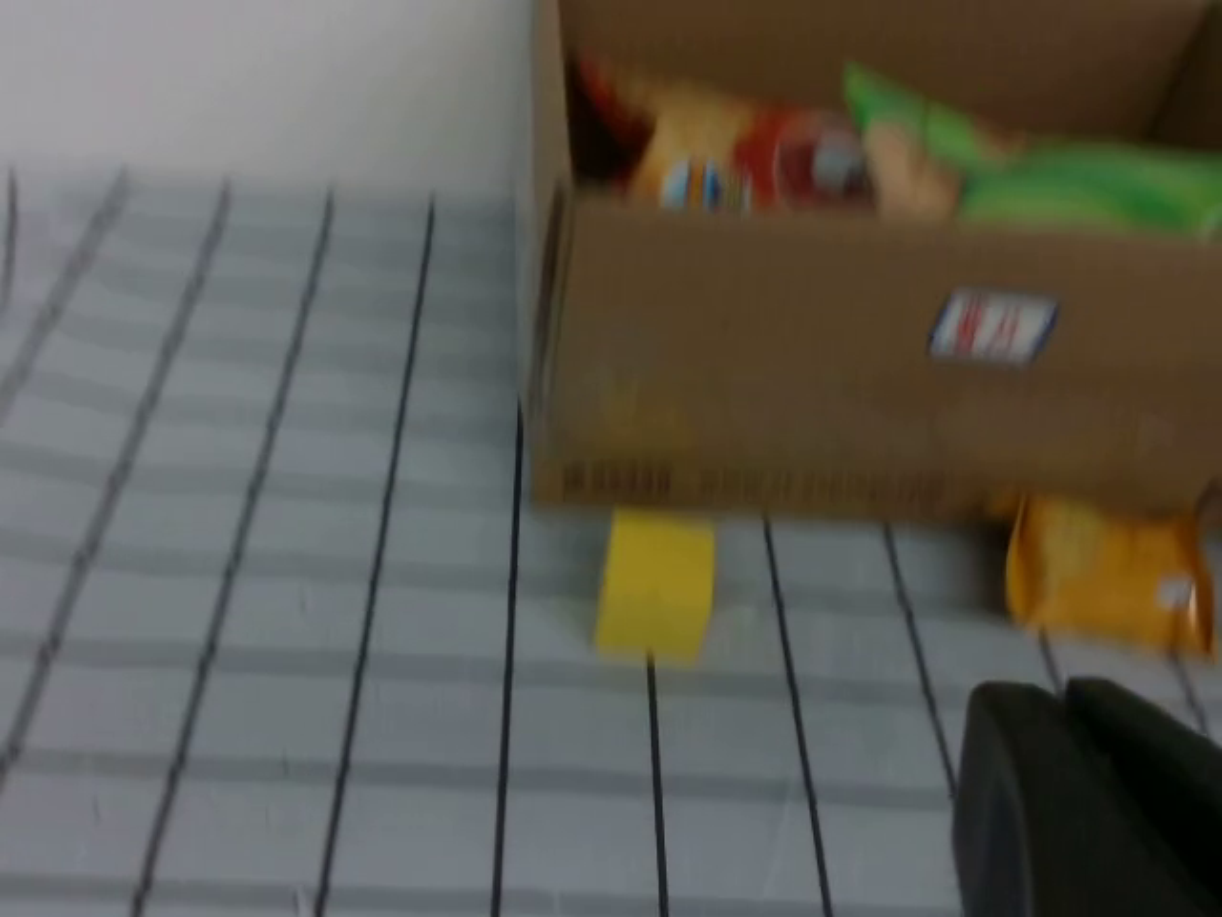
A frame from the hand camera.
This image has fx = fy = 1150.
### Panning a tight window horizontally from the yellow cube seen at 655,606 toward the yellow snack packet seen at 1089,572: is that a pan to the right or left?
Right

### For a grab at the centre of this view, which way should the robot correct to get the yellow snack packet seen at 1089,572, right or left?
Right

